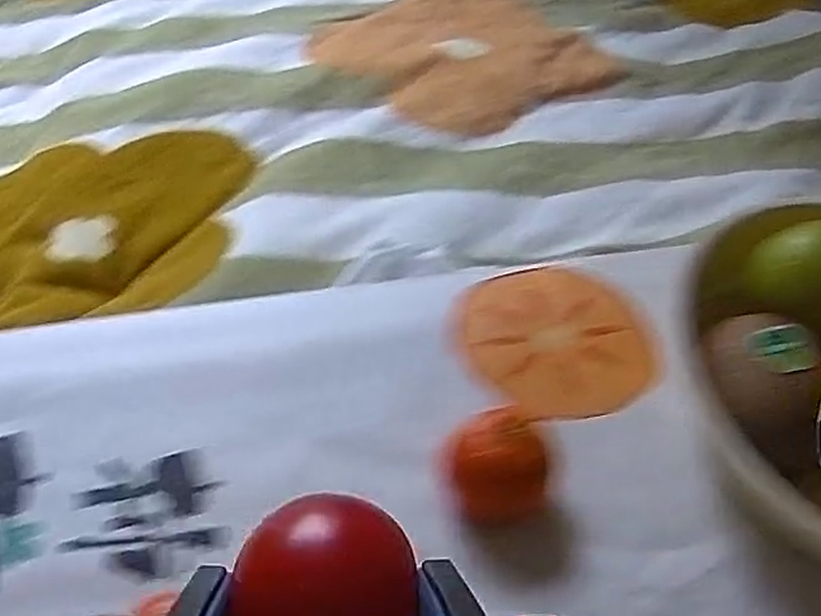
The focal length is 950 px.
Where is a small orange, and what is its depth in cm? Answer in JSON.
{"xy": [497, 465], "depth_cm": 29.7}
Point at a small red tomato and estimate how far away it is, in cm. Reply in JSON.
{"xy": [325, 592], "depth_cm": 13.2}
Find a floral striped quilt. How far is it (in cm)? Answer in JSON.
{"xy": [88, 103], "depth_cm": 82.1}
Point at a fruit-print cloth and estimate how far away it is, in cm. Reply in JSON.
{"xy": [116, 409], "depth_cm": 34.8}
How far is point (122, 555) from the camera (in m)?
0.30
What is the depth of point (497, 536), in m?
0.31
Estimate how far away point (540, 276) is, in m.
0.39
